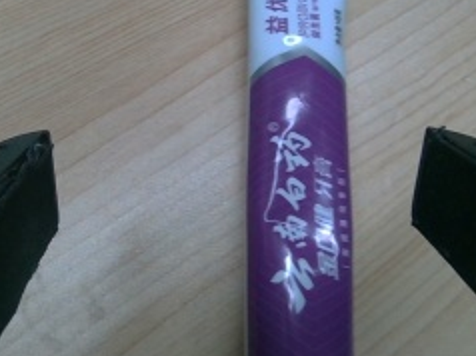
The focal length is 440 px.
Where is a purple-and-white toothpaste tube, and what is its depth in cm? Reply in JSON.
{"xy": [297, 177], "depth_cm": 13.7}
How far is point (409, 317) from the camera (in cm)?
14.1
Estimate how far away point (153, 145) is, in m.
0.16
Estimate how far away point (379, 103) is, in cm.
16.7
